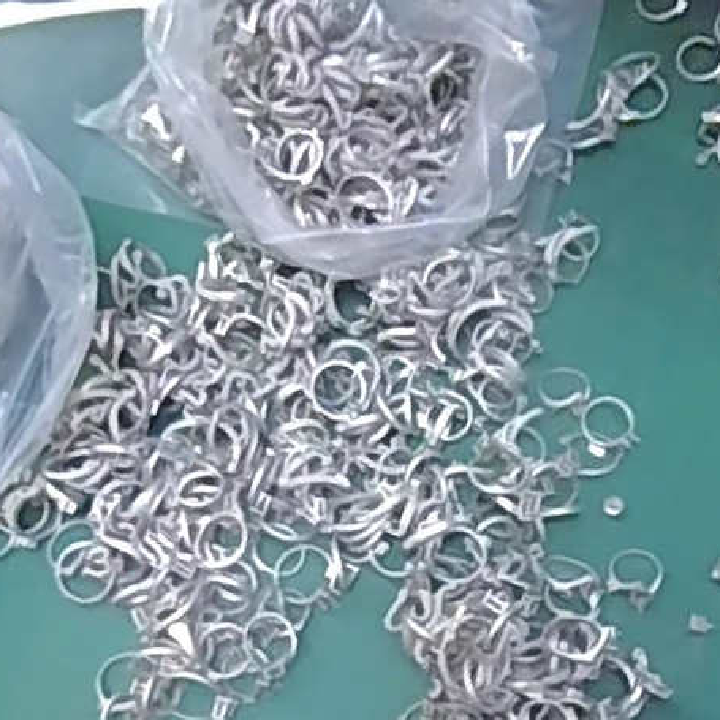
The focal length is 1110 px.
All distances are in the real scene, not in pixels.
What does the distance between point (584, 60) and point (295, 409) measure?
8.69 inches

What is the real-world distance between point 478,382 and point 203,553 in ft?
0.411

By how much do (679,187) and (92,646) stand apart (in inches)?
12.16

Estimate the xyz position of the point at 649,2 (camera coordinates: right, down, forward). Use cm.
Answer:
(13.5, -16.6, 53.7)

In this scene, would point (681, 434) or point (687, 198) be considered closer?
point (681, 434)

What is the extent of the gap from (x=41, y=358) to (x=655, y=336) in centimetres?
24.1

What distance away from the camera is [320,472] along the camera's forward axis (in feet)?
1.335

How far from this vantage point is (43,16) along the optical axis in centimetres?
56.5

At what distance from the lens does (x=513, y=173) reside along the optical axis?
410mm

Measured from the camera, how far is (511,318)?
1.450 ft

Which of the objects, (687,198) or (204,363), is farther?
(687,198)

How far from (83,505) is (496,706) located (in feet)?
0.559

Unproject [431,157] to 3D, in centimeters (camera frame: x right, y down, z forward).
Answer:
(2.9, -8.1, 45.7)

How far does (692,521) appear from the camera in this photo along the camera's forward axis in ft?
1.344

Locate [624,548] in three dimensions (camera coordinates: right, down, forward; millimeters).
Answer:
(97, 69, 405)

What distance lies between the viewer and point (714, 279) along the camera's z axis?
1.526 ft

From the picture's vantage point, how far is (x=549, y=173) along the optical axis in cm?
49.0

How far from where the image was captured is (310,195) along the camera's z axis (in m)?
0.444

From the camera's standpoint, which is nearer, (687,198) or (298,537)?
(298,537)

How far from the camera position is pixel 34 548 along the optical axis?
416 millimetres

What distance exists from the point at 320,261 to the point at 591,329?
11.6cm
